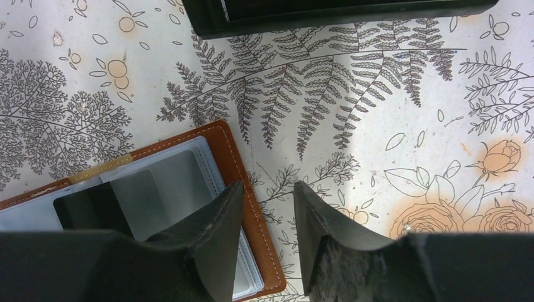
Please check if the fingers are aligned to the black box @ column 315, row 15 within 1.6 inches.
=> No.
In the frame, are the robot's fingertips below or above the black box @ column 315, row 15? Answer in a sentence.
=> In the frame, the robot's fingertips are below the black box @ column 315, row 15.
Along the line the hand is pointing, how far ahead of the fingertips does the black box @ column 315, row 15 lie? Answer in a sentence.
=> The forward offset of the black box @ column 315, row 15 from the gripper's fingertips along the gripper's pointing direction is 1.2 inches.
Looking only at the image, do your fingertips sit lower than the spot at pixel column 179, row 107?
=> Yes.
